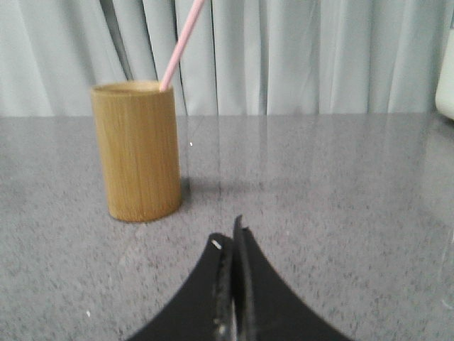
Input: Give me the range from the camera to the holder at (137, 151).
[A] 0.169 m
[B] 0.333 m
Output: B
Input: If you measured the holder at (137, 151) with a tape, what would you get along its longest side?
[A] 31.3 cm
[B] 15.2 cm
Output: B
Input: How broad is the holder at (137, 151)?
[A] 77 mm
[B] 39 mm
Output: A
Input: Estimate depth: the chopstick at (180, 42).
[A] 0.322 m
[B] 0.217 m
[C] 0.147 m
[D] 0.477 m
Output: A
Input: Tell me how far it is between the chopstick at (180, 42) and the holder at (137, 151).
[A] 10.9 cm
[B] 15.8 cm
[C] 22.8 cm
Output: A
